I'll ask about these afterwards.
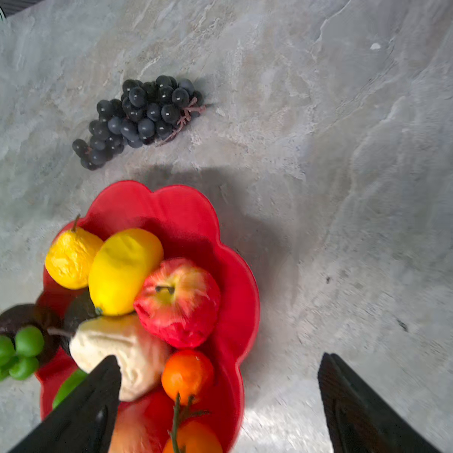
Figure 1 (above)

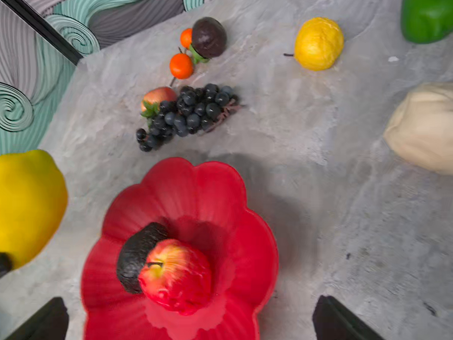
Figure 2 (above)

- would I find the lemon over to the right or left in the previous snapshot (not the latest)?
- left
